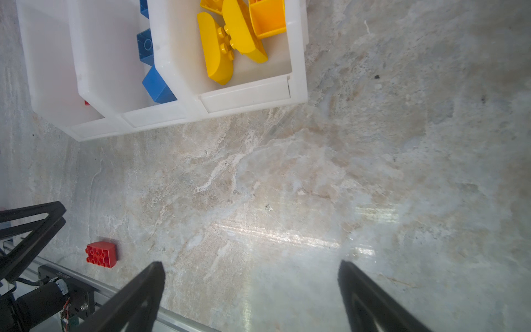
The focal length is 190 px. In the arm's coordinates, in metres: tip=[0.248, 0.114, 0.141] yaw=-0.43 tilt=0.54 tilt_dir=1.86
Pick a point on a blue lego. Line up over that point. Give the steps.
Blue lego: at (159, 91)
Spot straight below the gripper: (292, 204)
Offset right in the image ≈ -0.156 m
Offset up in the image ≈ 0.127 m
Image right, in the arm's axes = (cos(yaw), sin(yaw)) = (cos(-0.43), sin(-0.43)) = (0.909, -0.417)
Image up, in the arm's axes = (-sin(yaw), cos(yaw)) = (0.417, 0.909)
Move = offset right × image right + offset up × image up = -0.156 × (0.909, -0.417) + 0.127 × (0.417, 0.909) = (-0.089, 0.180) m
Target = tip + move = (0.248, 0.114) + (-0.089, 0.180) = (0.159, 0.294) m
Distance to move = √((-0.089)² + 0.180²) = 0.201 m
Lined up before moving (within 0.02 m)? 0.201 ≥ 0.02, so no
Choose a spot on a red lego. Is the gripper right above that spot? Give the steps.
Red lego: at (100, 250)
Spot straight below the gripper: (292, 204)
Offset right in the image ≈ -0.332 m
Offset up in the image ≈ -0.105 m
Image right, in the arm's axes = (cos(yaw), sin(yaw)) = (cos(-0.43), sin(-0.43)) = (0.909, -0.417)
Image up, in the arm's axes = (-sin(yaw), cos(yaw)) = (0.417, 0.909)
Move = offset right × image right + offset up × image up = -0.332 × (0.909, -0.417) + (-0.105) × (0.417, 0.909) = (-0.346, 0.043) m
Target = tip + move = (0.248, 0.114) + (-0.346, 0.043) = (-0.098, 0.157) m
Distance to move = √((-0.346)² + 0.043²) = 0.349 m
Lined up (within 0.02 m)? 0.349 ≥ 0.02, so no
